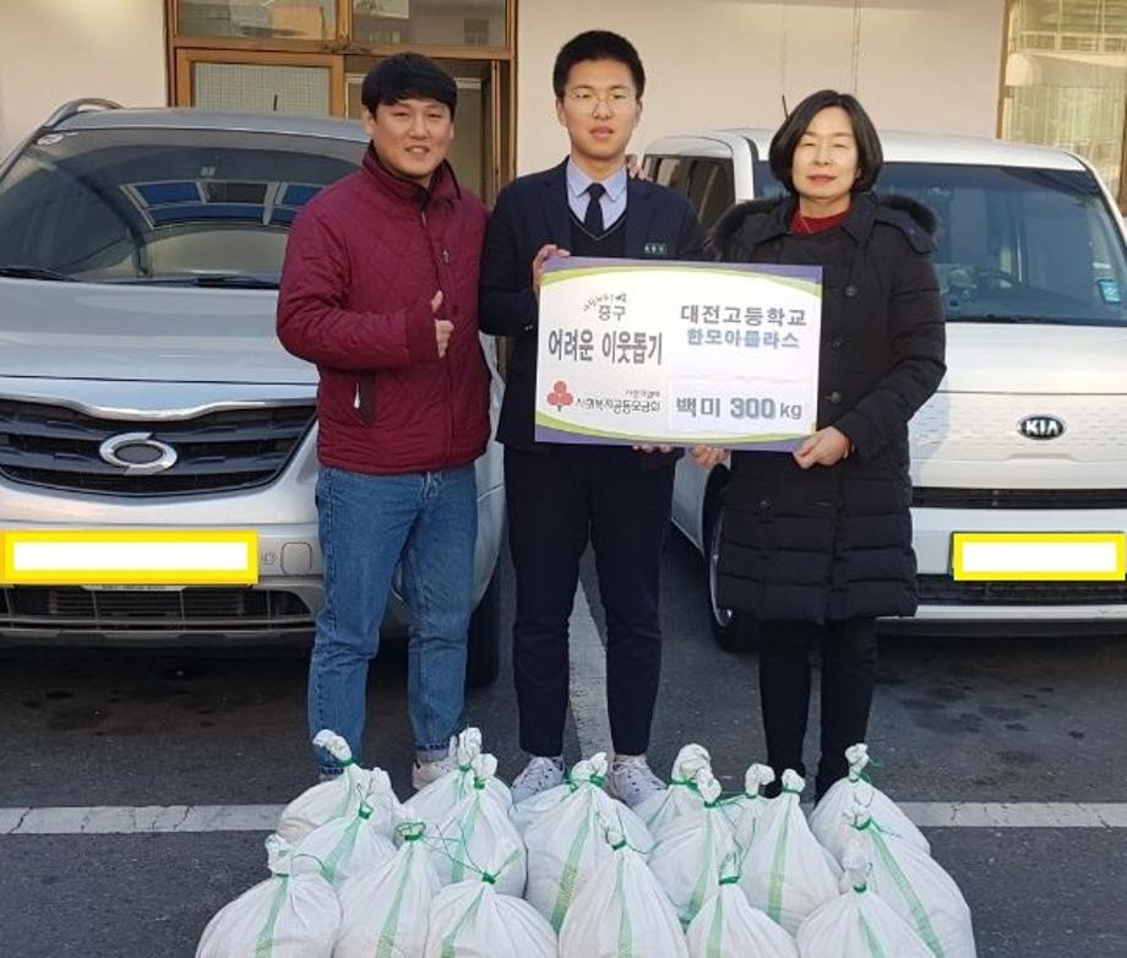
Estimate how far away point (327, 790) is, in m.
2.771
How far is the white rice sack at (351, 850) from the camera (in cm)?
257.2
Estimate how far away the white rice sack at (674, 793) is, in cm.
280.1
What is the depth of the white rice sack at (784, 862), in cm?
253.9
